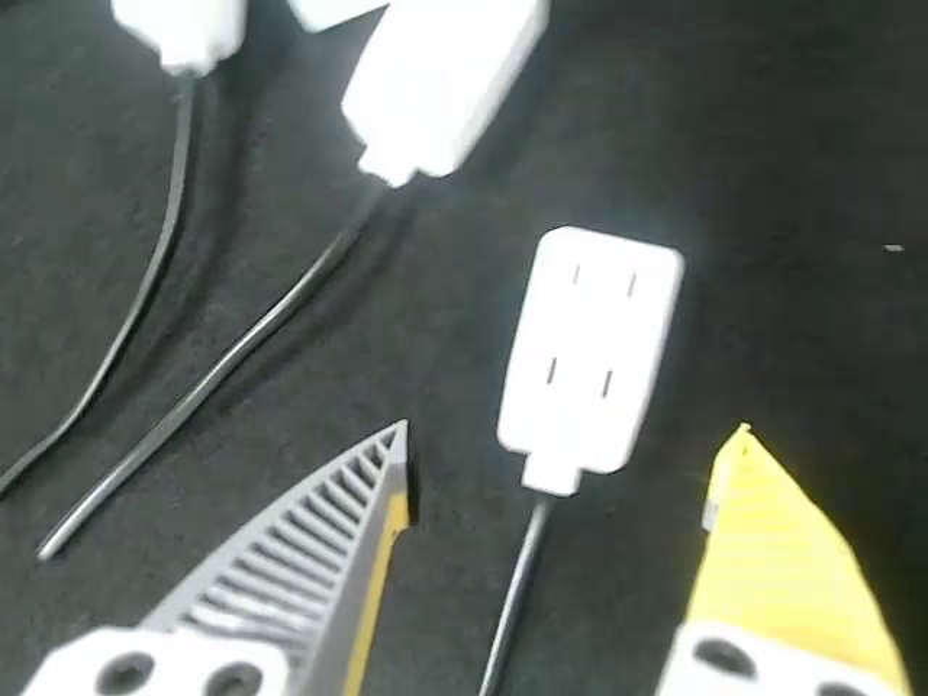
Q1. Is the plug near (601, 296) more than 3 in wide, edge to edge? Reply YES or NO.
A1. NO.

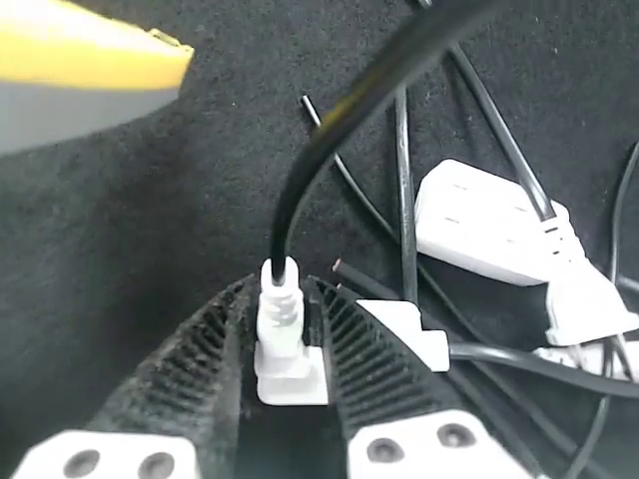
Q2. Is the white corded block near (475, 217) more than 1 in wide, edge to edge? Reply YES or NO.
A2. YES.

